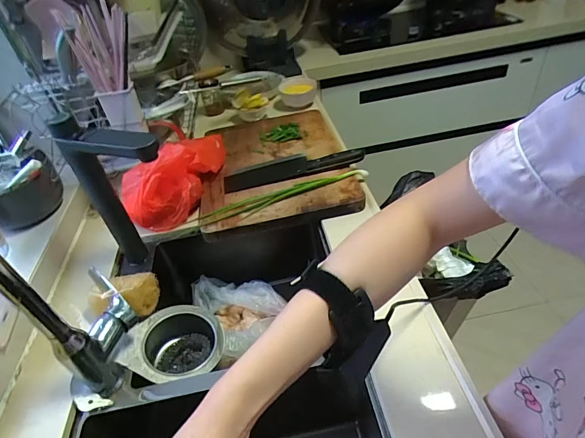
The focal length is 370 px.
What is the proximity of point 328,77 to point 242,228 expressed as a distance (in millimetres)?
963

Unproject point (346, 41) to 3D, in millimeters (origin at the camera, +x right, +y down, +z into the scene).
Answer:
(246, -801, 1653)

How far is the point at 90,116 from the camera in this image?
0.69 m

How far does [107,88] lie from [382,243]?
61.3 cm

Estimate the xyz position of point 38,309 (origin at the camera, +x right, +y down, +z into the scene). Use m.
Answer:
(-0.276, 0.098, 0.399)

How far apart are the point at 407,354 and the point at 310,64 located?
1.14 meters

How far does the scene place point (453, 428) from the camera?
404 mm

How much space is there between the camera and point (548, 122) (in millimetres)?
234

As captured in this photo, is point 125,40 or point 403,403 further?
point 125,40

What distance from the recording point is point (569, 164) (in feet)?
0.73

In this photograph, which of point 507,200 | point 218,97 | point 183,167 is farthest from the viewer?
point 218,97

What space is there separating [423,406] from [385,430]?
0.05m

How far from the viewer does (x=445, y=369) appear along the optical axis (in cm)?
45.2

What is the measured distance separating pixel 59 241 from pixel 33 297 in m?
0.32

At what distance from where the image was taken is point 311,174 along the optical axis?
29.87 inches

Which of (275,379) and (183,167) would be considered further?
(183,167)

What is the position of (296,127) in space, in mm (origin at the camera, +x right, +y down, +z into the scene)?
(9, -229, 916)

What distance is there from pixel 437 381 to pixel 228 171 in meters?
0.56

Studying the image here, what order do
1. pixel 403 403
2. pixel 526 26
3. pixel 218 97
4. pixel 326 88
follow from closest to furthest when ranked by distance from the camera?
pixel 403 403
pixel 218 97
pixel 326 88
pixel 526 26

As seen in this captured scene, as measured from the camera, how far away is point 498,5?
6.286ft

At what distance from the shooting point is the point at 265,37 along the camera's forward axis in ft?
4.27

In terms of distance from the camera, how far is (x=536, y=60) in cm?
157.1

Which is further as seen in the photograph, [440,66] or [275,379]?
[440,66]
